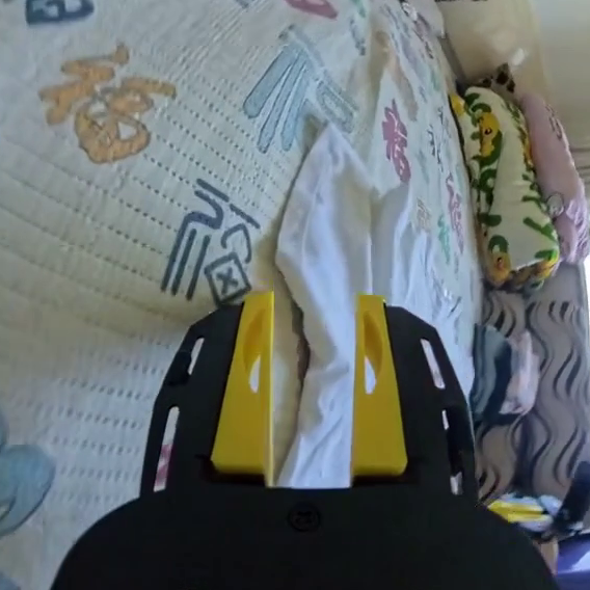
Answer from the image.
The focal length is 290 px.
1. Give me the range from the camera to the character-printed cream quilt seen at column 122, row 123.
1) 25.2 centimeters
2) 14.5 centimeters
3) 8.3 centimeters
2
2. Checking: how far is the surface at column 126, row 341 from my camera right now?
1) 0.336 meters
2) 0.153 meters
2
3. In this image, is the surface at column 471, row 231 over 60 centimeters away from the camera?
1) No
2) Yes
2
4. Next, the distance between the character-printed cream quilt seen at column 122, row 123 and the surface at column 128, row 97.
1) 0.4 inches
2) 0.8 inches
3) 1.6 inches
2
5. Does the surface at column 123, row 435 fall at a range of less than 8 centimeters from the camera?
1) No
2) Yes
1
